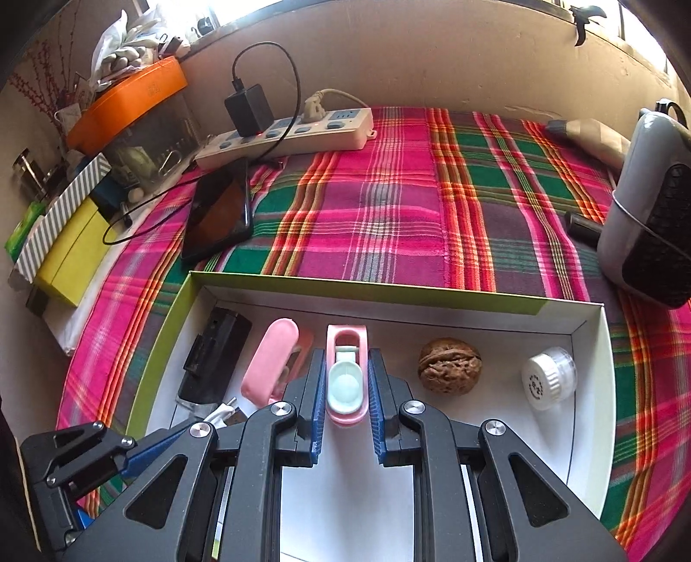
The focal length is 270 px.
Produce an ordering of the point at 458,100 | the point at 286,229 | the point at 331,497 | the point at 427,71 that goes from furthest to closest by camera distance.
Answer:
the point at 458,100, the point at 427,71, the point at 286,229, the point at 331,497

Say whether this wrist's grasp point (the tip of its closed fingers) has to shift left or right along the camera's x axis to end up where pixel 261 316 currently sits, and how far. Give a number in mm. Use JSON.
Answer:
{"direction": "left", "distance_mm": 53}

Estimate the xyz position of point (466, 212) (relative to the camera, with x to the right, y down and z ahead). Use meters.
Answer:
(0.092, -0.059, 0.179)

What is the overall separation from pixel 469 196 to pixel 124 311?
34.2cm

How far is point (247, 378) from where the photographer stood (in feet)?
0.388

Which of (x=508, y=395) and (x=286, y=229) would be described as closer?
(x=508, y=395)

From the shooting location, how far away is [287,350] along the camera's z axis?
0.121 m

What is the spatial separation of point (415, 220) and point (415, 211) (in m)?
0.010

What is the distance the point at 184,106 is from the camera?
13.85 inches

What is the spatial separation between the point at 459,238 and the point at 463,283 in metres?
0.037

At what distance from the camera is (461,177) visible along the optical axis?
206 mm

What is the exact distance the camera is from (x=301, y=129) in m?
0.262

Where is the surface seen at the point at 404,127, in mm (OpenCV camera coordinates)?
(74, -198, 275)

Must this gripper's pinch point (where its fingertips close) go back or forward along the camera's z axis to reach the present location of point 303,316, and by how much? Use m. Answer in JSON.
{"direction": "forward", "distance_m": 0.025}

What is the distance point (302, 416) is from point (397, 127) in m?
0.322

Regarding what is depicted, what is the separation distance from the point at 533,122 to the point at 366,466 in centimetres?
44.0

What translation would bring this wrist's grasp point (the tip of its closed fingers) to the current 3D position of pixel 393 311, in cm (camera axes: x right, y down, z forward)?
(2.4, -2.6, 0.2)

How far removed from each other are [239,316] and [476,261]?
0.149 meters

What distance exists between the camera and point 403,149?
0.244 meters

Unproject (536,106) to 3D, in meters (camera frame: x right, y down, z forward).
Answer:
(0.299, -0.285, 0.253)

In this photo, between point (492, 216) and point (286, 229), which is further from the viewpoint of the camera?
point (286, 229)

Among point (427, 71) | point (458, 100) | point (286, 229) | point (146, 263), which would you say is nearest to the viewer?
point (286, 229)

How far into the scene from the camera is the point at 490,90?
267 mm

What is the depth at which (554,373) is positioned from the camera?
83mm

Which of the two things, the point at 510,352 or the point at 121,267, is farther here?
the point at 121,267

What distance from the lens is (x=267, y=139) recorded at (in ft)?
0.894

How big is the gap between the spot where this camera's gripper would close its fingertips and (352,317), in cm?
2.7
